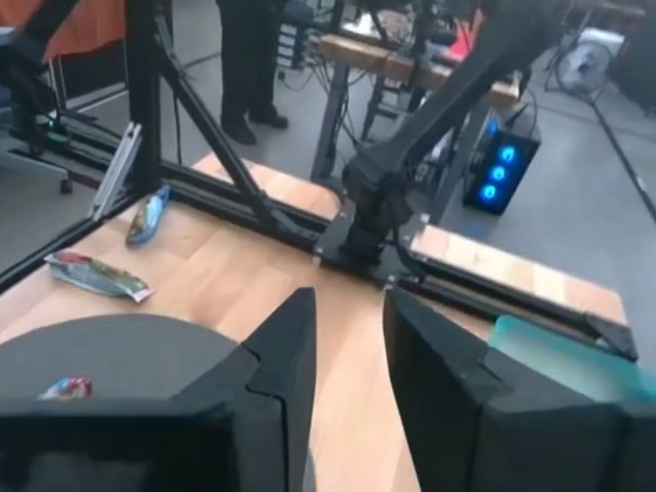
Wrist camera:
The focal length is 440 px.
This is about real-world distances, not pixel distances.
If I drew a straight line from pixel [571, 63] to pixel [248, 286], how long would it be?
558cm
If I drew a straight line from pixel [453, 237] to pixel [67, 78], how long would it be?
270cm
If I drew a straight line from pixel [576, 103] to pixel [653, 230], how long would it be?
261cm
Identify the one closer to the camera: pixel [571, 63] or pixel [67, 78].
Should be pixel [67, 78].
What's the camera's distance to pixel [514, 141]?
It's 239cm away.
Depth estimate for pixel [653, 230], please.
It's about 294cm away.
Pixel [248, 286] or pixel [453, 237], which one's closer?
It's pixel [248, 286].
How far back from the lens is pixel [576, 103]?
498cm or so.
